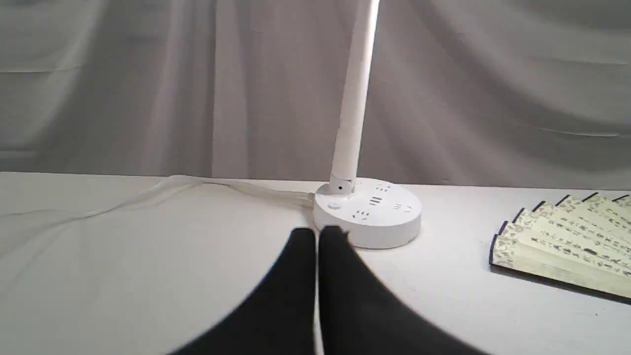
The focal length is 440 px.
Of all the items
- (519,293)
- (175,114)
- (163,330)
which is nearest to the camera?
(163,330)

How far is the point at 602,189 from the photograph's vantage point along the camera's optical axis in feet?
5.438

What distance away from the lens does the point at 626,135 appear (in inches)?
62.05

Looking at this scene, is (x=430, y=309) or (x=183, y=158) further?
(x=183, y=158)

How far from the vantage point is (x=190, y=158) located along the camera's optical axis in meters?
1.474

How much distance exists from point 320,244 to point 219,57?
136.6cm

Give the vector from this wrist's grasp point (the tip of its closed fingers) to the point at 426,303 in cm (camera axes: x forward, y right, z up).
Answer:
(33.0, 11.5, -12.5)

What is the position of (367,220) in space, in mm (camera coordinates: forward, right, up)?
(545, 70, -85)

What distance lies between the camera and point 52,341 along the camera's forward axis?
1.254ft

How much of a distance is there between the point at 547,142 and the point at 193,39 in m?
1.262

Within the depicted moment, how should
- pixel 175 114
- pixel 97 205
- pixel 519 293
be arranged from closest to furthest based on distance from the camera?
pixel 519 293 < pixel 97 205 < pixel 175 114

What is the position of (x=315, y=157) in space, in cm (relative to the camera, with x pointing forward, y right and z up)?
(149.1, 1.7, -1.9)

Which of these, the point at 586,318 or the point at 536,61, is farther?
the point at 536,61

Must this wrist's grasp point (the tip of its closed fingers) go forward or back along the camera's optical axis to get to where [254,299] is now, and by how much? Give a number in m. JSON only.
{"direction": "back", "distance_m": 0.042}

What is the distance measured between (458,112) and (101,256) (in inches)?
52.50

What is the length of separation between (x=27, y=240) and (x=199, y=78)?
951mm

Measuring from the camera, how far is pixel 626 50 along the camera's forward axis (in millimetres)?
1500

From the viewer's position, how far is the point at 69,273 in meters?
0.471

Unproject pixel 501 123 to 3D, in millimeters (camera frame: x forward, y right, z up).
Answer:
(1571, 670, 98)

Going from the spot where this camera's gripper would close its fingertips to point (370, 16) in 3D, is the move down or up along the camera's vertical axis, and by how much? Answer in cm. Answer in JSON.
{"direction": "up", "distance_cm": 18.9}

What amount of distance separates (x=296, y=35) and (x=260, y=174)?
0.475 metres

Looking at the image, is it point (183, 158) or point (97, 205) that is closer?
point (97, 205)

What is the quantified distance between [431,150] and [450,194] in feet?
3.052

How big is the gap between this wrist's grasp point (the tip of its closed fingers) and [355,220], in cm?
42.9

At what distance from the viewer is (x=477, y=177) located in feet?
5.371

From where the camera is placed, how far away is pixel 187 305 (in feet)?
1.421

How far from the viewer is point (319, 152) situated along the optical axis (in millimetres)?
1488
